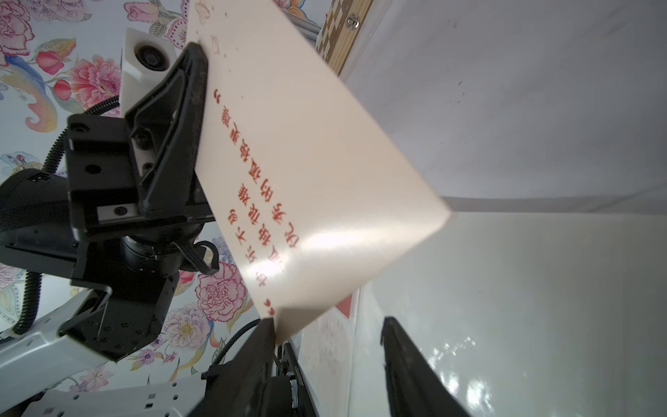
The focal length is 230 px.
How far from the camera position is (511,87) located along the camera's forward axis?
0.141 meters

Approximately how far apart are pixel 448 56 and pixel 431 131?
5.7cm

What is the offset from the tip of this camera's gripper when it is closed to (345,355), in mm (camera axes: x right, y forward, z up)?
(21, 171, -114)

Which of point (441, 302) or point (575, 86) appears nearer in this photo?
point (575, 86)

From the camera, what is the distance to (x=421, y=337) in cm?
17.1

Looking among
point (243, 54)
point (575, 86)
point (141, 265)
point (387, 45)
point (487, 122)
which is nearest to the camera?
point (243, 54)

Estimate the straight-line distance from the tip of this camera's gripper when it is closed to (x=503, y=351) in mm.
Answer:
99

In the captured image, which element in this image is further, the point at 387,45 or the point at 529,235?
the point at 387,45

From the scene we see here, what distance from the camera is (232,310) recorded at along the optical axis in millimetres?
667

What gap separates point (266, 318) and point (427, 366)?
0.062 meters

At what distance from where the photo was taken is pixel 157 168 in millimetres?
120

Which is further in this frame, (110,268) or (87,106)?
(87,106)

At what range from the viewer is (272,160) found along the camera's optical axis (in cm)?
8.7

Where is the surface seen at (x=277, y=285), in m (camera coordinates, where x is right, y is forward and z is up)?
(-0.019, 0.092, -0.031)

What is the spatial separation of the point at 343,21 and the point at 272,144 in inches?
14.72

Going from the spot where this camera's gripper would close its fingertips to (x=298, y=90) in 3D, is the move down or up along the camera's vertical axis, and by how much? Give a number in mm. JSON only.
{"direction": "up", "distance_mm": 84}

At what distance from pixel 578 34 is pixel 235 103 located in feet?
0.552

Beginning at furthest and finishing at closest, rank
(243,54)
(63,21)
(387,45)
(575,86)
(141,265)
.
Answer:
(63,21) > (387,45) > (141,265) > (575,86) > (243,54)

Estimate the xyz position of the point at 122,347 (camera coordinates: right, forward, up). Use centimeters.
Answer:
(-17.6, 20.2, -11.9)

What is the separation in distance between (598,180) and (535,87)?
0.189ft

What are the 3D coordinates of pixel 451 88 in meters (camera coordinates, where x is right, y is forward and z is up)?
(0.099, 0.184, 0.083)

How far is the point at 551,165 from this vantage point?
0.117 meters

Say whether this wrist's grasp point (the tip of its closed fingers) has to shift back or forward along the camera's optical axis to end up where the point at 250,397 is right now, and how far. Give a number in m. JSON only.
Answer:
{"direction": "back", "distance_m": 0.019}

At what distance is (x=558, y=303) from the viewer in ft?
0.345

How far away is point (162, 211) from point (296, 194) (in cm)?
9.3

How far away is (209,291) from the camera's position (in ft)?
2.115

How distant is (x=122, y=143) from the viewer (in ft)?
0.442
